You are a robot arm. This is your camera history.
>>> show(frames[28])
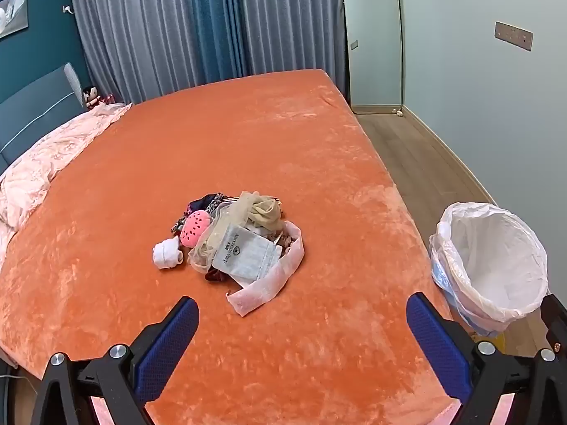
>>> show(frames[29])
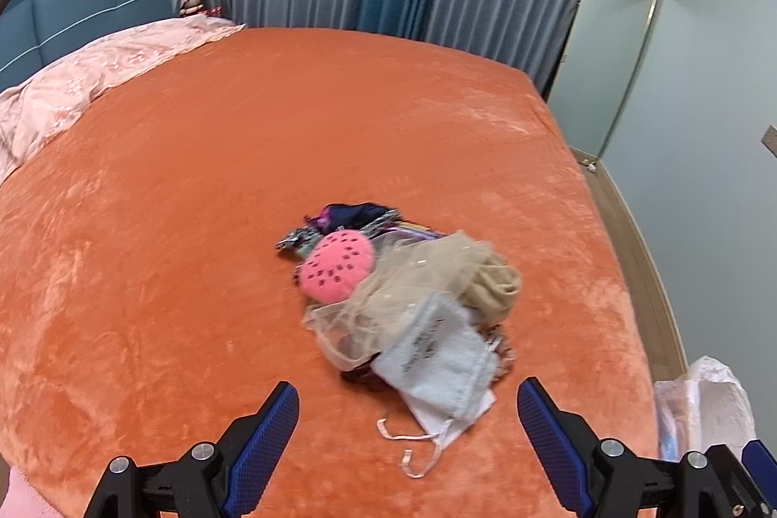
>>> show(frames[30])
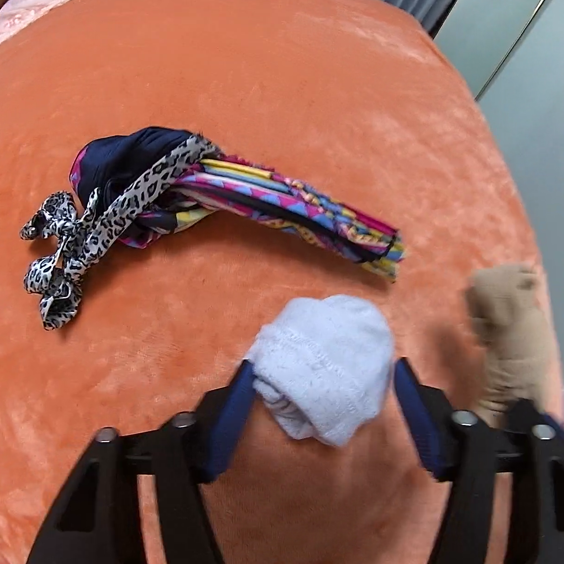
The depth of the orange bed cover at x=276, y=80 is 9 inches.
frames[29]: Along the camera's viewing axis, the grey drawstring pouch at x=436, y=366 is 10 inches out.
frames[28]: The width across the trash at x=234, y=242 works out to 3 inches.
